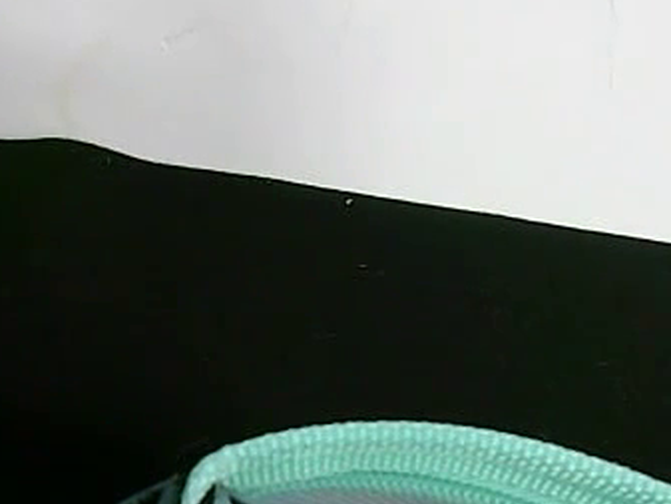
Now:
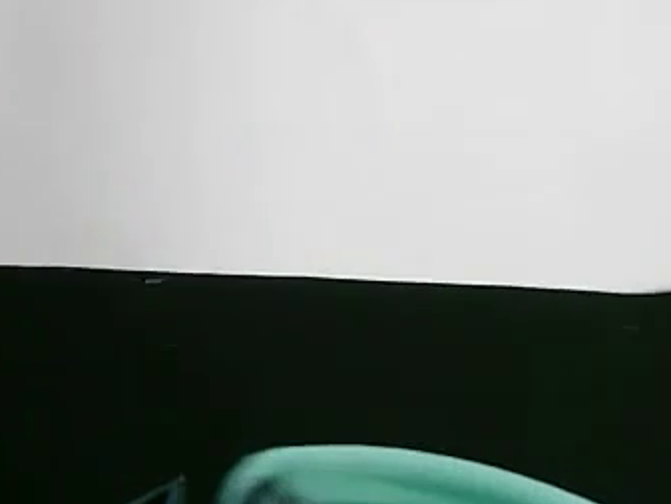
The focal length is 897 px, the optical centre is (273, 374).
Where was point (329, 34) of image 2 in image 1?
out of view
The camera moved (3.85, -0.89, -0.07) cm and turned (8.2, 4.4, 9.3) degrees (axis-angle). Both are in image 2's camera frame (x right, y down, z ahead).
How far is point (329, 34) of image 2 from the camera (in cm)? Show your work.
Same point in image 1: out of view, so can't triangulate
Estimated depth ≈ 32.6 cm
